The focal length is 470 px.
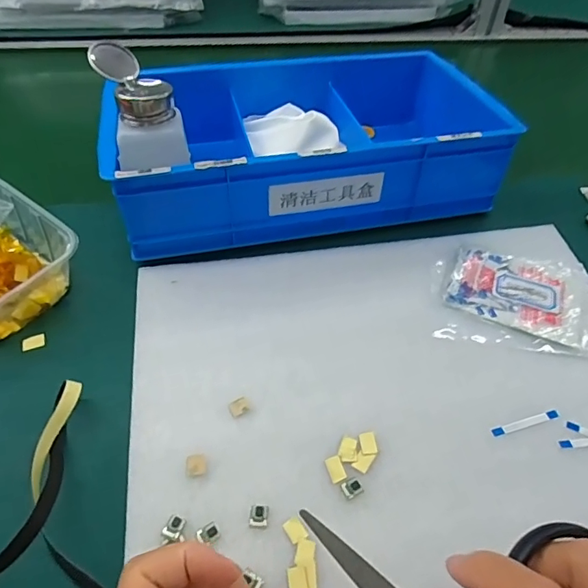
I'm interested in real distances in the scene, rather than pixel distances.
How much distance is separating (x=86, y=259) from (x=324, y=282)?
20.7cm

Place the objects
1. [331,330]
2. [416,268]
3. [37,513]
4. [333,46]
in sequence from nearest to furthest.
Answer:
1. [37,513]
2. [331,330]
3. [416,268]
4. [333,46]

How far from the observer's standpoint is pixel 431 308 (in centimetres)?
37.5

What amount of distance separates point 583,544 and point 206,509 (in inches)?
7.58

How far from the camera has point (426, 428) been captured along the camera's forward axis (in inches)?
12.18

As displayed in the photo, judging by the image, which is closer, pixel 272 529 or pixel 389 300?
pixel 272 529

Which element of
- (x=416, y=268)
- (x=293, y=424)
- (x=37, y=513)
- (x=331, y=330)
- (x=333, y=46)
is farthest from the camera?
(x=333, y=46)

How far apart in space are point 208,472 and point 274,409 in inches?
2.26

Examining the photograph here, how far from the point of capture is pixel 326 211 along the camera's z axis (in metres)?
0.427

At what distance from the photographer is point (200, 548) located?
20.3 cm

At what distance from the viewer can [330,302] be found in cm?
37.4

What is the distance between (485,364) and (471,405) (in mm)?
36

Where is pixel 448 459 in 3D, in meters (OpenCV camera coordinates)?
(0.097, 0.103, 0.297)

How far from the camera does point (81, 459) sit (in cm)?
30.6

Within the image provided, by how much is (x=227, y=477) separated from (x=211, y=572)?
92 mm

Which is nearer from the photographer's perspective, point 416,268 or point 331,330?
point 331,330

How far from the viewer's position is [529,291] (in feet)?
1.264

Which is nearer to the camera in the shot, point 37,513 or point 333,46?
point 37,513

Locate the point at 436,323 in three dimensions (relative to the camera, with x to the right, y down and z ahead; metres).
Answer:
(0.110, 0.023, 0.365)

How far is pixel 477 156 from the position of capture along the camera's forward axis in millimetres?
419

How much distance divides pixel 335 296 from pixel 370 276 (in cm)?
3.8

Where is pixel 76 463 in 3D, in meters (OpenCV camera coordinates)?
(-0.140, 0.110, 0.306)

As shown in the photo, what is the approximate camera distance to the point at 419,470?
294 mm
